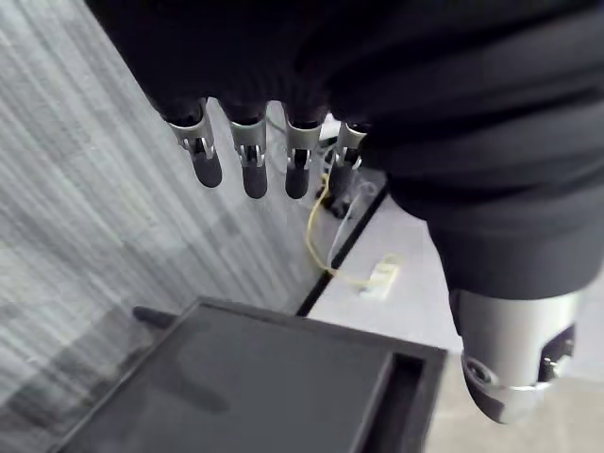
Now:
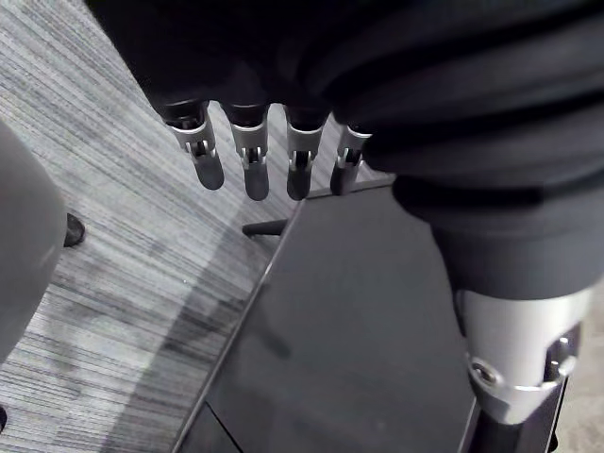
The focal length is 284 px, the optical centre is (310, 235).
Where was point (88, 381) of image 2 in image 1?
out of view
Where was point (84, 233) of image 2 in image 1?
out of view
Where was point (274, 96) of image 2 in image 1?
on the gripper
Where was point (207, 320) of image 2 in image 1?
[46, 415]
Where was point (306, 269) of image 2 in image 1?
[165, 390]
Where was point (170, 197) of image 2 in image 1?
[53, 255]
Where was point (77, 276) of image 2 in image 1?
out of view
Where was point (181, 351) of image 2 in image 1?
out of view
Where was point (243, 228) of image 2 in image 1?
[137, 307]
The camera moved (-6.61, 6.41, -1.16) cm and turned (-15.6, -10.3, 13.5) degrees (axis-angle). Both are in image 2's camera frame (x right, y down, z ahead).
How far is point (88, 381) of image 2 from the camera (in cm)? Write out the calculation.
Match in image 1: out of view, so can't triangulate
Estimated depth ~ 56.1 cm
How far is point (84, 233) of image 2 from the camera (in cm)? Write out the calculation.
Match in image 1: out of view, so can't triangulate
Estimated depth ~ 53.2 cm
